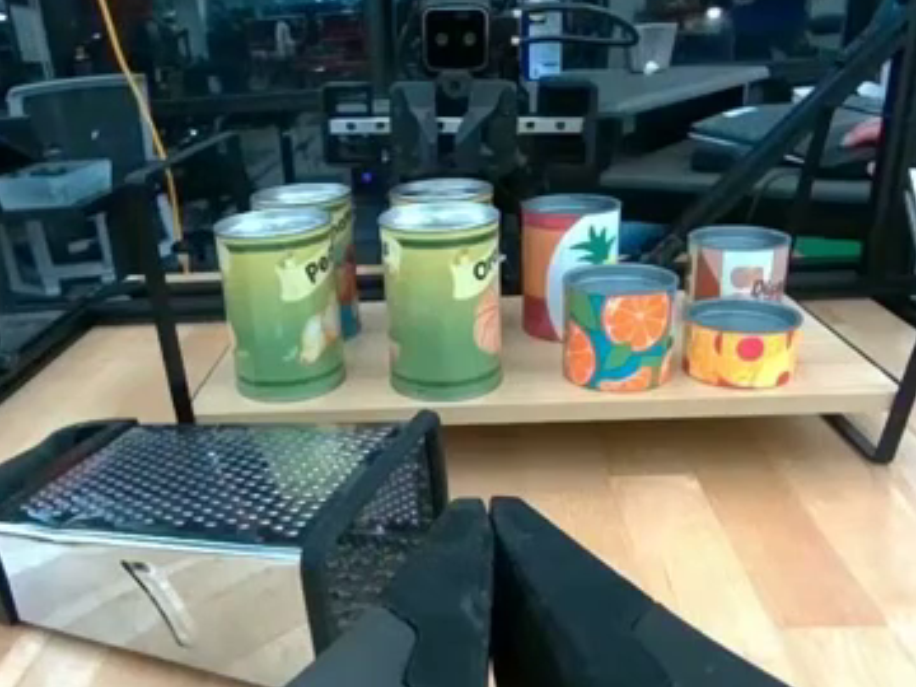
Estimate the green can at pixel column 276, row 245's real width, not how big it looks in the image. Answer in a sentence. -> In reality, the green can at pixel column 276, row 245 is 2.3 inches wide.
Check the length of the green can at pixel column 276, row 245. Answer in a sentence. -> In real life, the green can at pixel column 276, row 245 is about 4.2 inches long.
